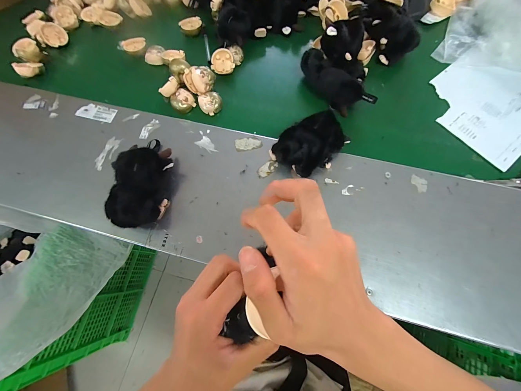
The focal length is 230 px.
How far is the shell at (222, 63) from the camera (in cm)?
48.1
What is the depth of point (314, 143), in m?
0.354
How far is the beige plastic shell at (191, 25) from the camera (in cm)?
53.2
